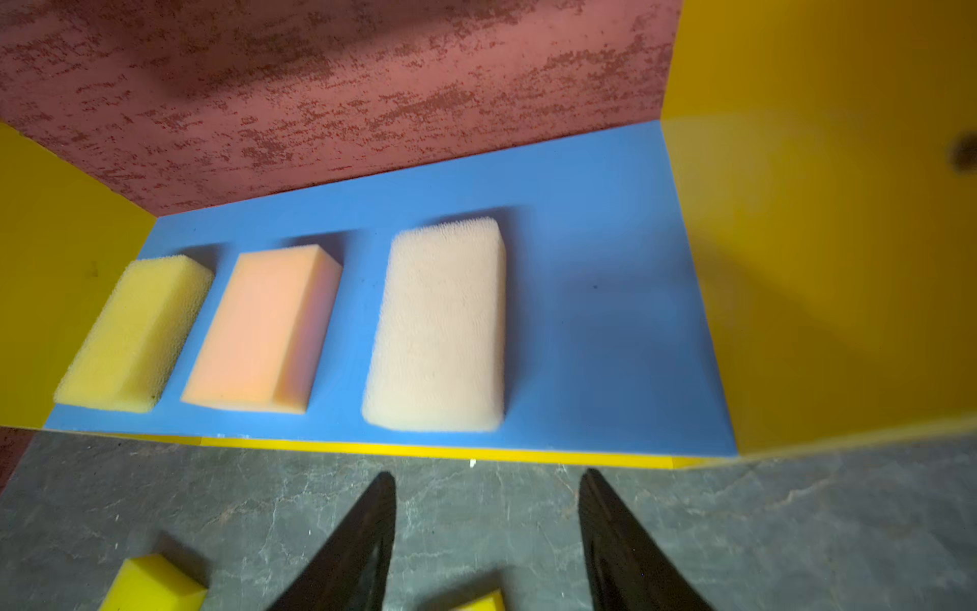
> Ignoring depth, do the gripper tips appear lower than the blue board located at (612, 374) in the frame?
Yes.
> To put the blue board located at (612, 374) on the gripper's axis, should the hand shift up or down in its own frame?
Down.
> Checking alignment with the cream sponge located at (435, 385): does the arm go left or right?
Left.
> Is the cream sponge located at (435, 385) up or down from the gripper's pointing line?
Down.
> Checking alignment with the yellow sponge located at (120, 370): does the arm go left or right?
Left.
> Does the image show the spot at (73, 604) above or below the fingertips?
Below.
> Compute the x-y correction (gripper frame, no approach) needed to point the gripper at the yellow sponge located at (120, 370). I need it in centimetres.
25.0 centimetres to the left and 6.3 centimetres down.
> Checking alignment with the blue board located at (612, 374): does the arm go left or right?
Right.
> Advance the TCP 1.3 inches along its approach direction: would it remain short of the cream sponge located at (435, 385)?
Yes.
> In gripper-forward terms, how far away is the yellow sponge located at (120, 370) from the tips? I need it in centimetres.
13.3 centimetres.
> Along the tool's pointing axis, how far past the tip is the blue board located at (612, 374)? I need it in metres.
0.078 metres.
